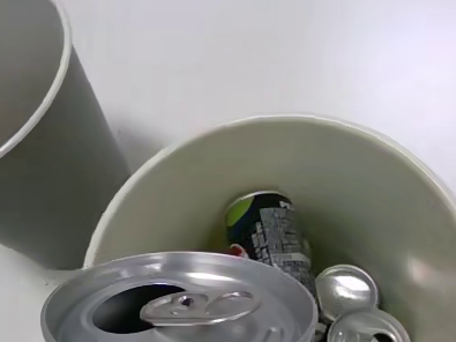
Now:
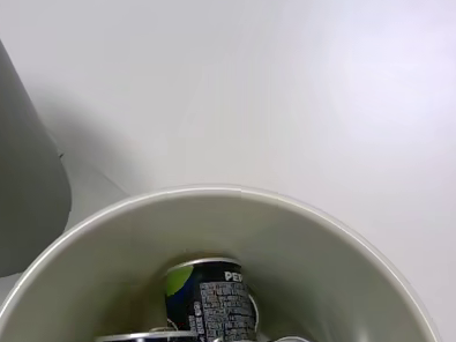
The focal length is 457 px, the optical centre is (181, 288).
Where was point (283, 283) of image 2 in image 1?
[328, 213]
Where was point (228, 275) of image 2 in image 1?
[282, 204]
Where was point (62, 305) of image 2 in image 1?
[149, 230]
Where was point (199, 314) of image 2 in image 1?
[260, 232]
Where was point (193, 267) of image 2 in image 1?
[252, 197]
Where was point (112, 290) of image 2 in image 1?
[186, 227]
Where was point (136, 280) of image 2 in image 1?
[205, 219]
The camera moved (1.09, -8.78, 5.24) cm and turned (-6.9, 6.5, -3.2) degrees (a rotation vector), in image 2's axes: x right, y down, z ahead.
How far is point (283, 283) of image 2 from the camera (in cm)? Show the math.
In image 1: (328, 213)
Lens distortion: small
With the camera's turn undone = (328, 213) rotated by (6.9, -6.5, 3.2) degrees = (281, 165)
Parallax in y = 165 - 283 = -118 px
Pixels from centre = 165 - 288 = -123 px
Depth = (focal length × move down - pixels from centre × move ahead) / parallax = (457 × (-8.78) - (-123) × 5.24) / (-118) = (-4012.46 - (-644.52)) / (-118) = -3367.94 / (-118) = 28.5 cm
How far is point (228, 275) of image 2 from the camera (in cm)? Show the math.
In image 1: (282, 204)
Lens distortion: small
With the camera's turn undone = (282, 204) rotated by (6.9, -6.5, 3.2) degrees = (237, 152)
Parallax in y = 152 - 275 = -123 px
Pixels from centre = 152 - 288 = -136 px
Depth = (focal length × move down - pixels from centre × move ahead) / parallax = (457 × (-8.78) - (-136) × 5.24) / (-123) = (-4012.46 - (-712.64)) / (-123) = -3299.82 / (-123) = 26.8 cm
